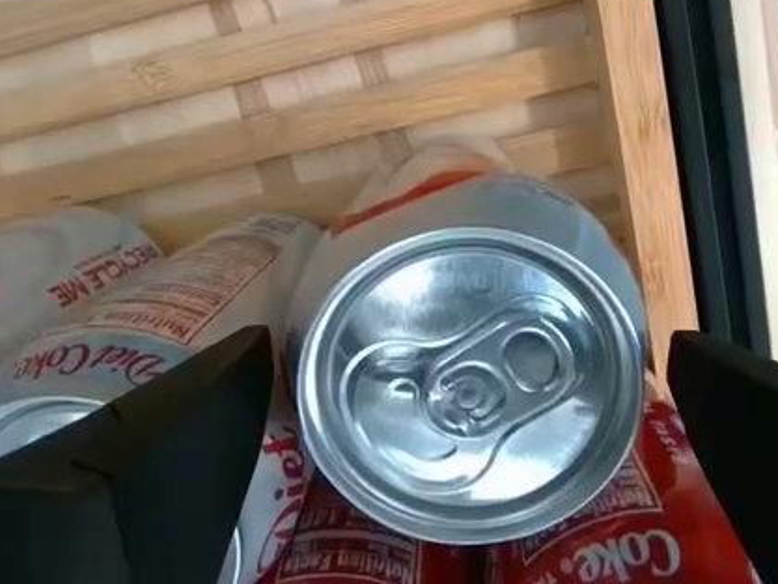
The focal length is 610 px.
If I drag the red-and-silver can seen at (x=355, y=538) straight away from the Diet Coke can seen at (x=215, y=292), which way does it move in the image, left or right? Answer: Right
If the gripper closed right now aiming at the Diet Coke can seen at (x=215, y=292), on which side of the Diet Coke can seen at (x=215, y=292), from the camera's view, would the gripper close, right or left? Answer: Right
